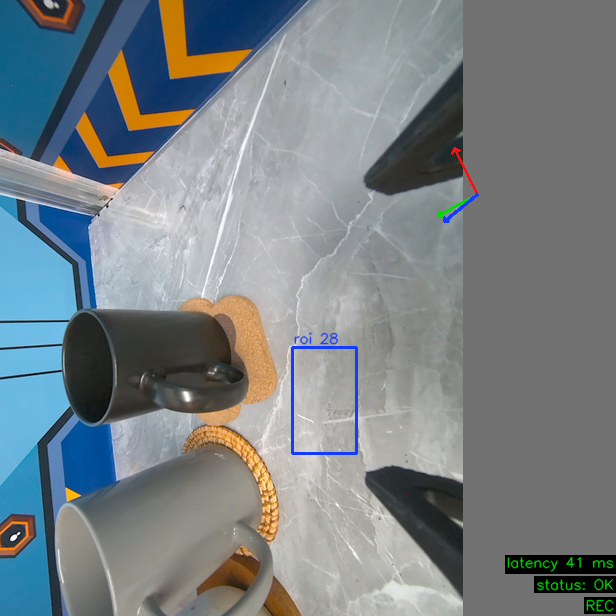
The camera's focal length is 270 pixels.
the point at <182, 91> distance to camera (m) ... 0.322
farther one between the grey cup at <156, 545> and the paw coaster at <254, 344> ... paw coaster
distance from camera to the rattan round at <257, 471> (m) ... 0.209
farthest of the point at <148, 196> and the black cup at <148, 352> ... point at <148, 196>
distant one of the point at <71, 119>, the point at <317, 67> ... point at <71, 119>
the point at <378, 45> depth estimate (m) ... 0.174
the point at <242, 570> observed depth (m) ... 0.209
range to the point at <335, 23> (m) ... 0.192
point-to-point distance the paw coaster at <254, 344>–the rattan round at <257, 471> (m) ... 0.100
